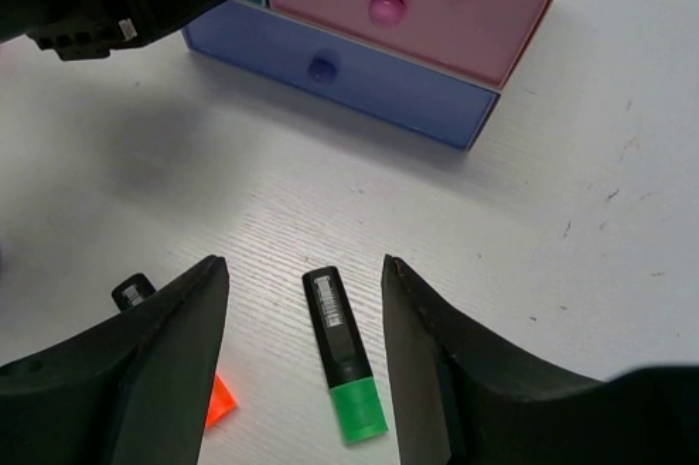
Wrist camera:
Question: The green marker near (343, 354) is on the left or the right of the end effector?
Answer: Right.

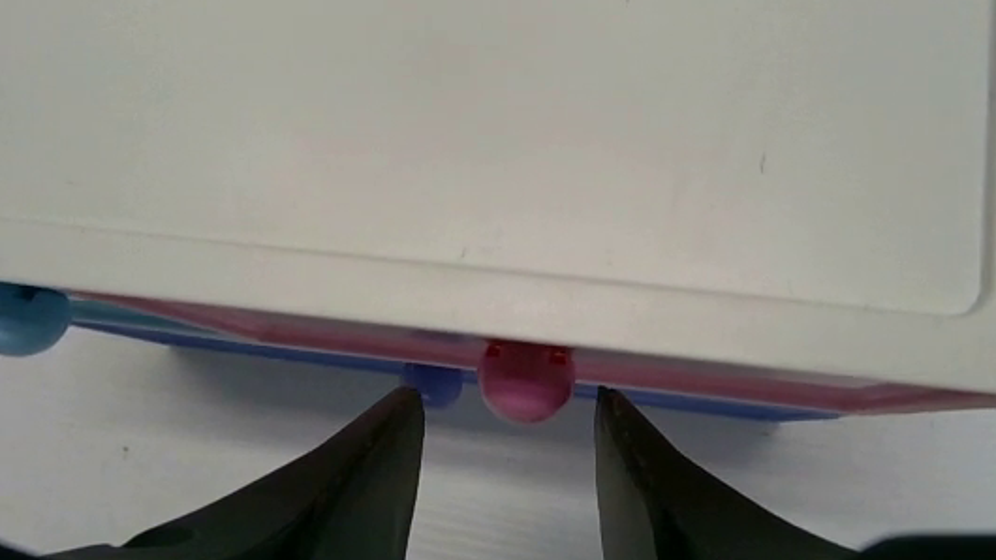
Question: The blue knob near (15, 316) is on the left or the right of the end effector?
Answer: Left.

